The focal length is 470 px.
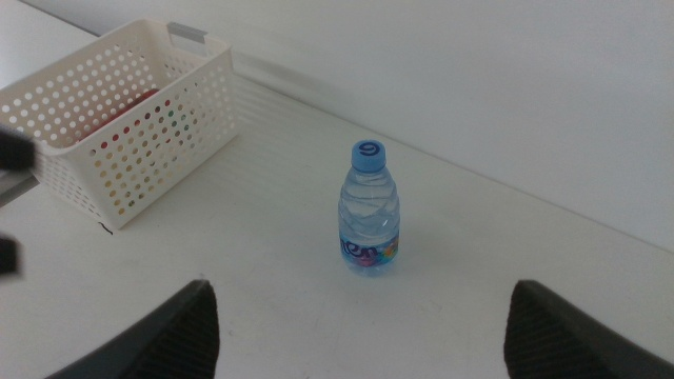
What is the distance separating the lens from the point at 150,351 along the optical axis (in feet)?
0.28

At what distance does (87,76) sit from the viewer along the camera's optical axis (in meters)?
0.66

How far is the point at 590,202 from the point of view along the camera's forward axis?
56.5 cm

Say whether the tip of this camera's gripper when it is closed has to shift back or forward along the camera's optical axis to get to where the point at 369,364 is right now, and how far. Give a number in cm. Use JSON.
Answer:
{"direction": "forward", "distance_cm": 33.8}

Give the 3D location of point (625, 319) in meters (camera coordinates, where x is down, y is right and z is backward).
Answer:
(0.129, 0.299, -0.483)

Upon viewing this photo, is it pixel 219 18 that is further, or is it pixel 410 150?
pixel 219 18

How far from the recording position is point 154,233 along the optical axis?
0.59 m

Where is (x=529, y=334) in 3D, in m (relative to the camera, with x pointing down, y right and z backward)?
(0.031, 0.044, -0.105)

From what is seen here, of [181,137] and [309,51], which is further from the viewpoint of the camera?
[309,51]

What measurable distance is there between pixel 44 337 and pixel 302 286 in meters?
0.27

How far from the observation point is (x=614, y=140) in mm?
502

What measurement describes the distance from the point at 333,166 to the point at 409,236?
0.518 feet

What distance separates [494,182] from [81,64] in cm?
57.2

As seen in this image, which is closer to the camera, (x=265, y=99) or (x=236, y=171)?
(x=236, y=171)

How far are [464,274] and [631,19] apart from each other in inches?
11.49

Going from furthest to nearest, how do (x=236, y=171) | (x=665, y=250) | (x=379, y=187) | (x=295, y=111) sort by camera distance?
(x=295, y=111) > (x=236, y=171) > (x=665, y=250) > (x=379, y=187)

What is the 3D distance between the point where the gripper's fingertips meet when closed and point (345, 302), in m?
0.40

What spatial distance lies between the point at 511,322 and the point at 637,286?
1.612 feet

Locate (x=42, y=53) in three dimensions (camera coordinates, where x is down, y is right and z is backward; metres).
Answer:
(-0.267, -0.552, -0.917)

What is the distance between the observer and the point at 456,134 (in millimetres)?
624

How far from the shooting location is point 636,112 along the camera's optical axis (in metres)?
0.47

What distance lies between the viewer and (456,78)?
0.57 m

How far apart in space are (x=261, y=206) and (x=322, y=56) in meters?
0.24

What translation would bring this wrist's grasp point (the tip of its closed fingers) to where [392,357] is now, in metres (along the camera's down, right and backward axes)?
(0.128, 0.053, -0.343)

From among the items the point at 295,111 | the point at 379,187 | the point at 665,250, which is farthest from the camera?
the point at 295,111

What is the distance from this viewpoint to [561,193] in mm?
580

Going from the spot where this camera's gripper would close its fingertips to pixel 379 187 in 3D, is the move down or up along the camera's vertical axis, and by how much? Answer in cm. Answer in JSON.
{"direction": "up", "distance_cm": 3.6}
